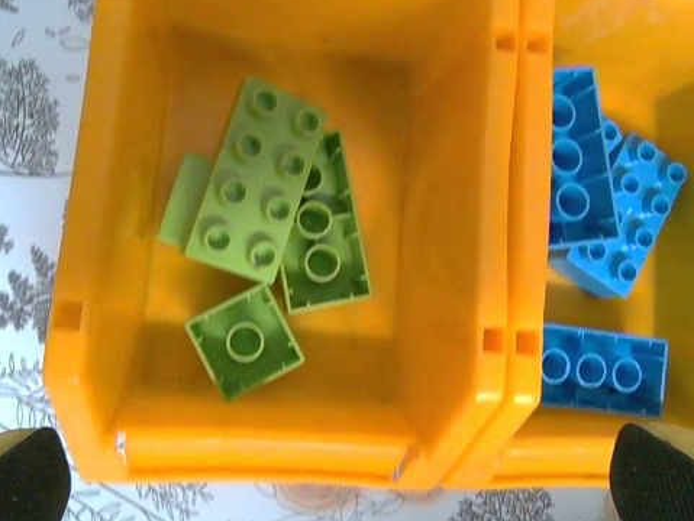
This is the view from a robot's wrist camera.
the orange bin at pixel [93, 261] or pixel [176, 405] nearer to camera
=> orange bin at pixel [93, 261]
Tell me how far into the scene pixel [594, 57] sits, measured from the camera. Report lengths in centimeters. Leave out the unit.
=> 22.3
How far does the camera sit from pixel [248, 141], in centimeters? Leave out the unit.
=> 18.3
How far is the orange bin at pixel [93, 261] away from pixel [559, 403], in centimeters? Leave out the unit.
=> 17.3
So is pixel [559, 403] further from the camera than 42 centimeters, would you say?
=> nope
